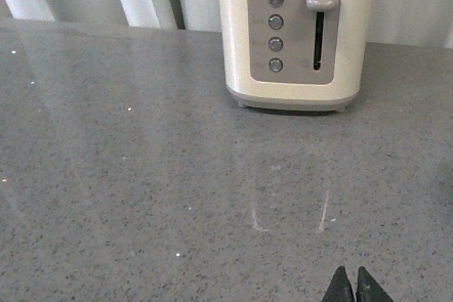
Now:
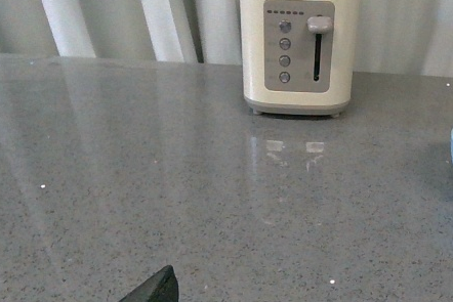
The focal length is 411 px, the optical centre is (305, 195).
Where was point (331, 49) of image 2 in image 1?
[336, 29]
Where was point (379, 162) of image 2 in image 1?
[395, 184]
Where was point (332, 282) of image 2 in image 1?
out of view
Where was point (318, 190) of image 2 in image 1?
[315, 233]
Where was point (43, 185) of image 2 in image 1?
out of view
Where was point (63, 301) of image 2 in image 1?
out of view
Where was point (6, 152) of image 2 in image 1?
out of view
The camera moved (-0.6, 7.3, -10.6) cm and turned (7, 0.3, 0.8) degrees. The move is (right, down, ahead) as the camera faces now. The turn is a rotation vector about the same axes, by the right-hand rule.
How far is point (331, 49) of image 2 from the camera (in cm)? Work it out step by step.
Match in image 1: (336, 29)
Lens distortion: small
With the camera's turn undone = (336, 29) rotated by (-7, -0.3, -0.8) degrees = (331, 85)
Parallax in y = 85 - 49 = 36 px
Pixels from centre = 85 - 195 = -110 px
Depth = (focal length · move down - pixels from centre · move ahead) / parallax = (411 · 7.3 - (-110) · (-10.6)) / 36 = (3000.3 - 1166) / 36 = 1834.3 / 36 = 51.0 cm
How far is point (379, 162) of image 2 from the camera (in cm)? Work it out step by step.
Match in image 1: (395, 184)
Lens distortion: small
With the camera's turn undone = (395, 184) rotated by (-7, -0.3, -0.8) degrees = (393, 233)
Parallax in y = 233 - 162 = 71 px
Pixels from centre = 233 - 195 = 38 px
Depth = (focal length · move down - pixels from centre · move ahead) / parallax = (411 · 7.3 - 38 · (-10.6)) / 71 = (3000.3 - (-402.8)) / 71 = 3403.1 / 71 = 47.9 cm
